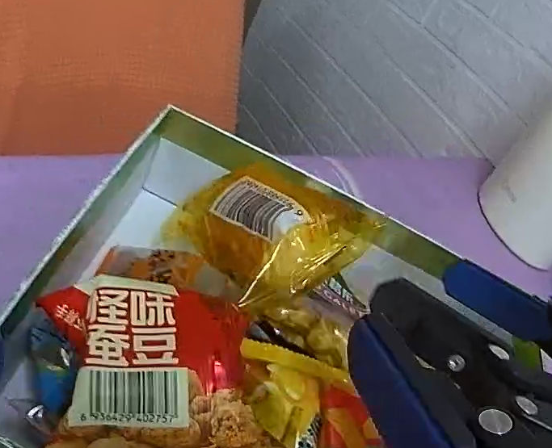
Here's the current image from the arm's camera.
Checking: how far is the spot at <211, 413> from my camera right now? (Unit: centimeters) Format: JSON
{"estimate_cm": 13}

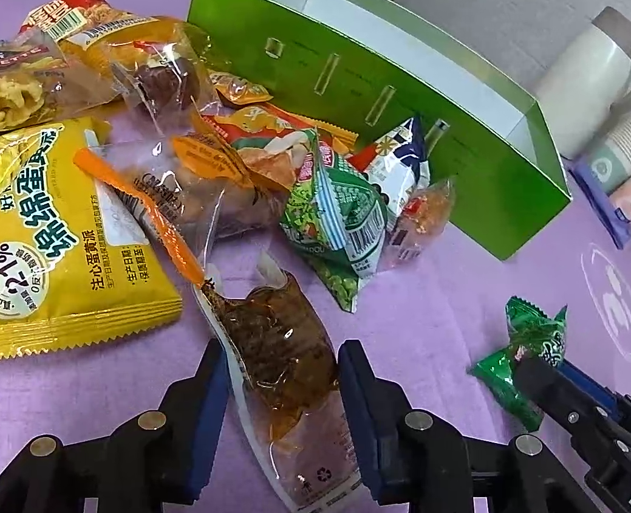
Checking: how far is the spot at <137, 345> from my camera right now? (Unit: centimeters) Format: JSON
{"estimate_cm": 12}

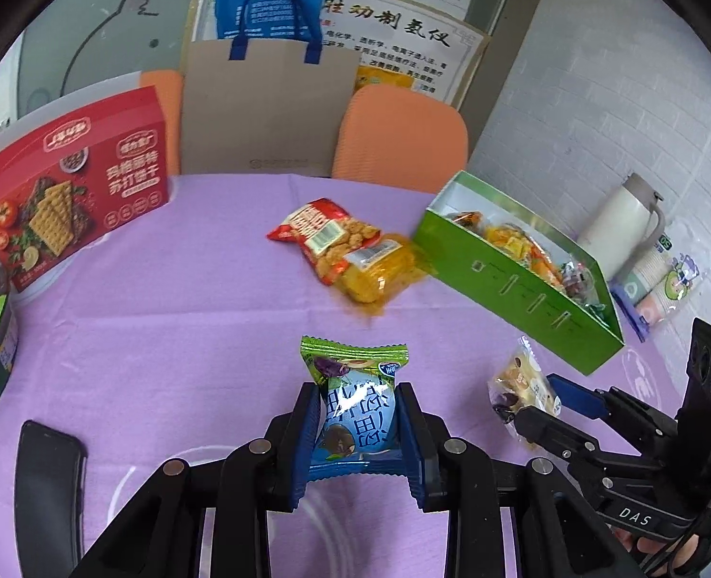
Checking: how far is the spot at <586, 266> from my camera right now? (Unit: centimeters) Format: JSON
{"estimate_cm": 38}

